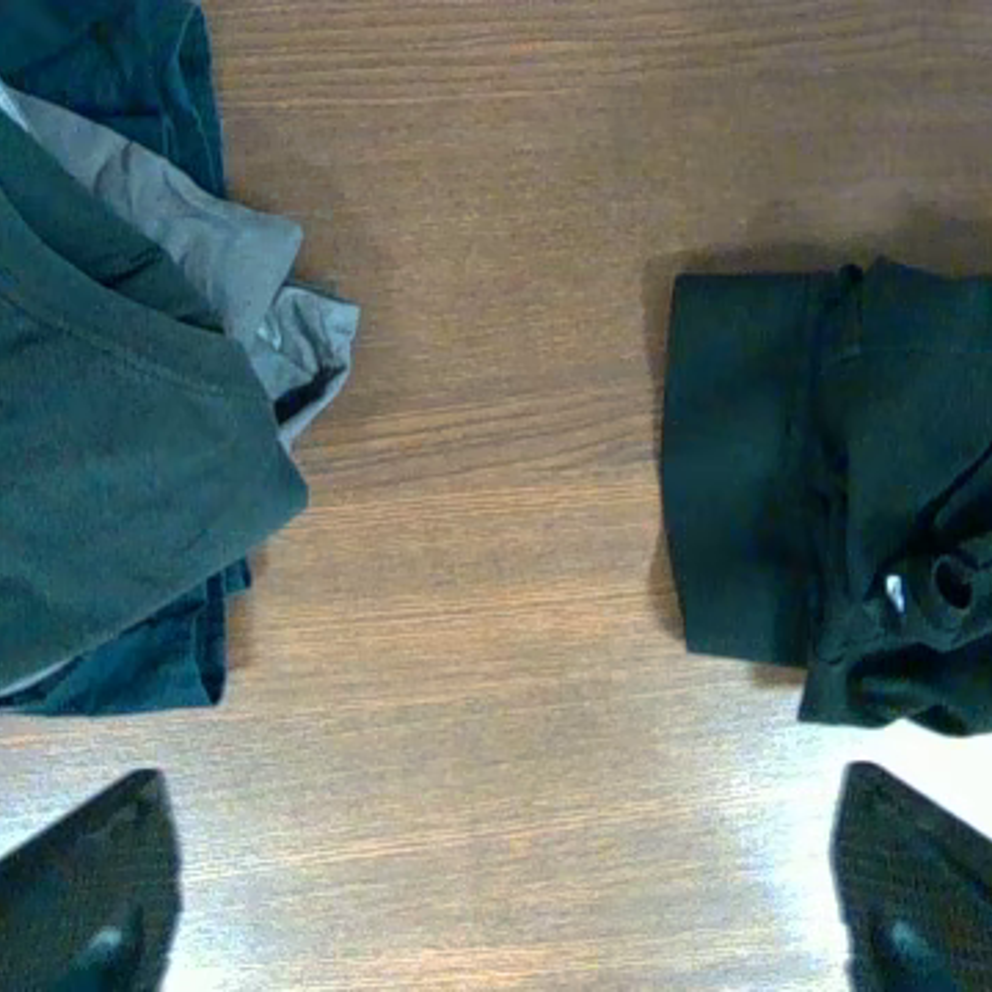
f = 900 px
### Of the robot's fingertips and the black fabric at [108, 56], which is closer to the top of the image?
the black fabric at [108, 56]

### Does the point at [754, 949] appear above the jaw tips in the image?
no

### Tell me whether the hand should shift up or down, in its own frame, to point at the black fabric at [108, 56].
up

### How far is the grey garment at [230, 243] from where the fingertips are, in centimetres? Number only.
32.4

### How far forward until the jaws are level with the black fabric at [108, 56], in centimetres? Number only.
35.1

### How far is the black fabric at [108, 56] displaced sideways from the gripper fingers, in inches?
left: 6.8

